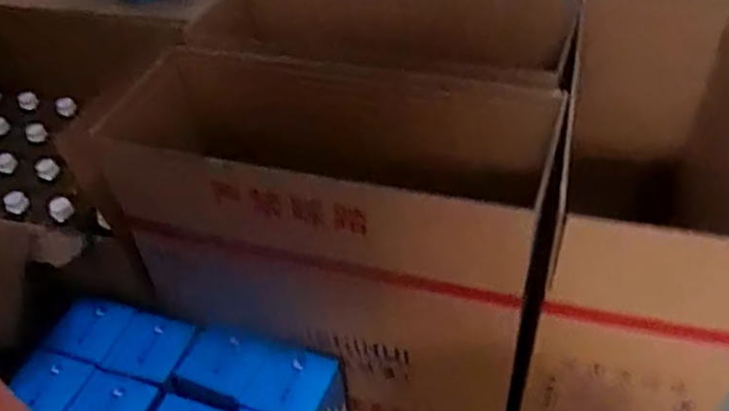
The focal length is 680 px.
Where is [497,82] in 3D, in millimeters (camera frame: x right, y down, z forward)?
(258, -237, 1341)

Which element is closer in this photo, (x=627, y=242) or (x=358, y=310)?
(x=627, y=242)

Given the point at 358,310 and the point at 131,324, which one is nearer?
the point at 358,310

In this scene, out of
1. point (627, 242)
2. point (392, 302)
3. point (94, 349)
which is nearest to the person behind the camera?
point (627, 242)

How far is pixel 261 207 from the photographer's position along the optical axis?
3.723 ft

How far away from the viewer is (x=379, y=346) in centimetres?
121.6

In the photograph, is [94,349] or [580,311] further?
[94,349]

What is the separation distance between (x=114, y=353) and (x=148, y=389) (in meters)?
0.116

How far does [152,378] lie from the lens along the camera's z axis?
1251 millimetres

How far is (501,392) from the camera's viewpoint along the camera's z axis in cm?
119.4

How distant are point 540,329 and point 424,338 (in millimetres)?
201

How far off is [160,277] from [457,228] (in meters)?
0.617

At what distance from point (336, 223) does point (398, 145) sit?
0.570 m

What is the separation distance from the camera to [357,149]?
159.4 centimetres

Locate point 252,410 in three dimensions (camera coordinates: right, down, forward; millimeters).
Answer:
(-196, 358, 1179)

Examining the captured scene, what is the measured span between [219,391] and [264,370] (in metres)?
0.087

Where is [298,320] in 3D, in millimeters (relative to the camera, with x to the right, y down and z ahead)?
(-118, 207, 1222)

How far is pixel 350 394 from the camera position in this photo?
52.45 inches

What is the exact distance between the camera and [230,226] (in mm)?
1188

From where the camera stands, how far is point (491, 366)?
1.156 meters

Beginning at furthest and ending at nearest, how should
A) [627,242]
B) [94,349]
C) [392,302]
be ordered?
[94,349] → [392,302] → [627,242]

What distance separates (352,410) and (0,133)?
1050 millimetres

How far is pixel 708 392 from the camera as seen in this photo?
1048 millimetres
